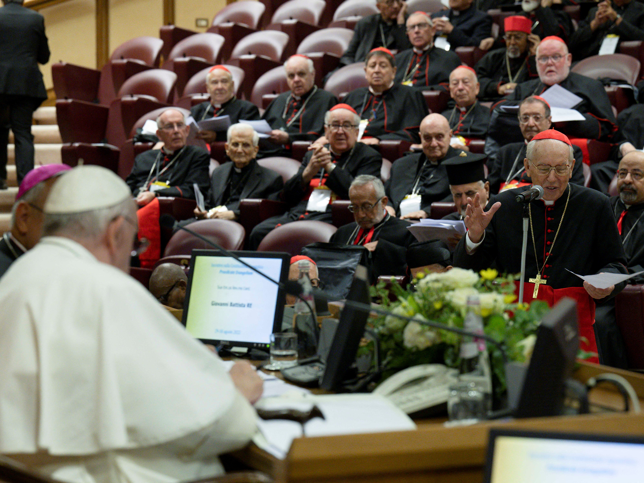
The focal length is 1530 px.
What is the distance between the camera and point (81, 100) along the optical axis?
1476 centimetres

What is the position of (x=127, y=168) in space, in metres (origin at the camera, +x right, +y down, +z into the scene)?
(-1.57, -0.59, 12.41)

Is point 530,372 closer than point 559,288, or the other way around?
point 530,372

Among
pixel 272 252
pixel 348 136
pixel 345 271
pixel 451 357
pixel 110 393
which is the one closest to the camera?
pixel 110 393

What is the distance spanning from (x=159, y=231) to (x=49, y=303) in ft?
24.0

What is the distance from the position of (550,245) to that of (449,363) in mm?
3002

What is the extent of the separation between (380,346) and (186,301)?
4.75 ft

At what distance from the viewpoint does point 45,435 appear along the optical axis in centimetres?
264

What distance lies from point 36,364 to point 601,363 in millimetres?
3872

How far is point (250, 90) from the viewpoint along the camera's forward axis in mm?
13914

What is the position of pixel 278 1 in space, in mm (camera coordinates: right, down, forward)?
(-485, -2693, 17203)

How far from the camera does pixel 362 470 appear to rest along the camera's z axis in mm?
2359

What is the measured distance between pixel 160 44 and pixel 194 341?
42.9 ft

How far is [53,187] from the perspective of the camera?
312 centimetres

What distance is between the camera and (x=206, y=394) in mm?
2779

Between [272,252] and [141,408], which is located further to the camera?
[272,252]

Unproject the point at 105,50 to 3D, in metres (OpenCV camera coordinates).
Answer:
(-2.49, -2.20, 17.61)

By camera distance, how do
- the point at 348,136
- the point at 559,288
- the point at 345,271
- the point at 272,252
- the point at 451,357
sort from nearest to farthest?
1. the point at 451,357
2. the point at 272,252
3. the point at 559,288
4. the point at 345,271
5. the point at 348,136

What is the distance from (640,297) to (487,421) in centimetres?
382

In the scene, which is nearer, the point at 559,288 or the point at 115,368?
the point at 115,368

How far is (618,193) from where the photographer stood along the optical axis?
8179 millimetres

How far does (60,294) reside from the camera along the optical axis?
108 inches

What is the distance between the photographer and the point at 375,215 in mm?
8211
